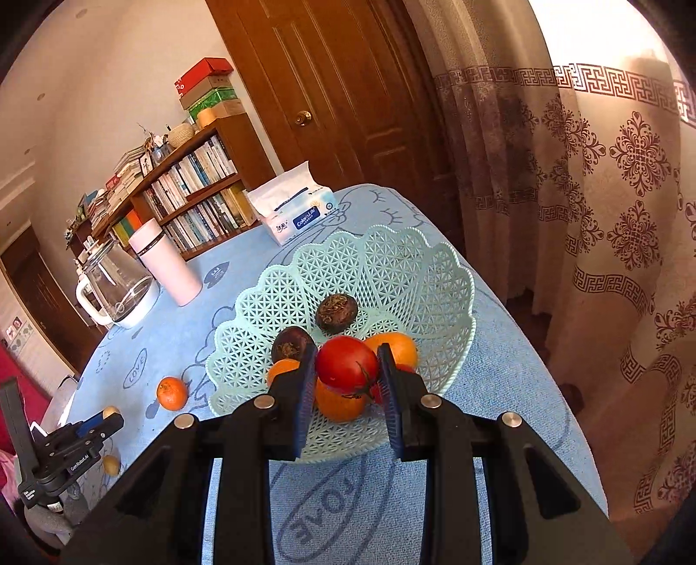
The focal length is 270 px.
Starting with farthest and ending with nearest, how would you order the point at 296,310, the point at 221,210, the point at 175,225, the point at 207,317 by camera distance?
the point at 175,225 → the point at 221,210 → the point at 207,317 → the point at 296,310

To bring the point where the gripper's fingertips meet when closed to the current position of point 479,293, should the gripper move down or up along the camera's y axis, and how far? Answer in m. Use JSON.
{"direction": "up", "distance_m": 0.028}

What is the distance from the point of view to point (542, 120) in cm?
44.5

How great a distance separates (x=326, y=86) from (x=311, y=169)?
41.1cm

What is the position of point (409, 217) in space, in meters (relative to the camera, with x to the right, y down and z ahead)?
(0.092, -0.097, 0.370)

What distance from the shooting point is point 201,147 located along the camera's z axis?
995 mm

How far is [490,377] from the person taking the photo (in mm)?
157

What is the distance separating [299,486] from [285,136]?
128.5cm

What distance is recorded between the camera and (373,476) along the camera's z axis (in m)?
0.136

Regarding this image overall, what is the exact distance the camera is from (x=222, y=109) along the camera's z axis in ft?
2.910

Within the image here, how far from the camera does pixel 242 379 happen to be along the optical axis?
207 mm

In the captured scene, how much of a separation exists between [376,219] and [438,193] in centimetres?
91.0

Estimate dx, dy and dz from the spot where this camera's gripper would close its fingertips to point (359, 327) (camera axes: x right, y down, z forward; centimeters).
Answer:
(1.1, 0.2, 11.0)

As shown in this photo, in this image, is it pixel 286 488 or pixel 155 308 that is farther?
pixel 155 308

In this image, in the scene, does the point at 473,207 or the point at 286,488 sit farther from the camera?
the point at 473,207

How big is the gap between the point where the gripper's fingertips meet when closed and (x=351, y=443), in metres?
0.052

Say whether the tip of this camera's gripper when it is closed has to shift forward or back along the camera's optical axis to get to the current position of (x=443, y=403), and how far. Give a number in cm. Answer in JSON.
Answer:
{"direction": "back", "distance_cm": 5.4}

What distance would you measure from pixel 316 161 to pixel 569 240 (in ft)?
3.512

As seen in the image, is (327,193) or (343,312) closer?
(343,312)

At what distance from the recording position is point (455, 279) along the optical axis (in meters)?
0.178

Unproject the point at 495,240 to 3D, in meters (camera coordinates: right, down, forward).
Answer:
(0.500, -0.146, 0.784)

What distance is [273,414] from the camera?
0.074m

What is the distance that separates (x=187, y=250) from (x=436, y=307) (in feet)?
5.297

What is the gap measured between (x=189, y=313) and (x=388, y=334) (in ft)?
1.199

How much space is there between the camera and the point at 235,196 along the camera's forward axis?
1.092m

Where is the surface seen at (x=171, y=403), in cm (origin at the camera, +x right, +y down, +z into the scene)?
(-18.9, 12.9, 22.3)

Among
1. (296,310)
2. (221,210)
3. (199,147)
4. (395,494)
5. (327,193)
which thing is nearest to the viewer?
(395,494)
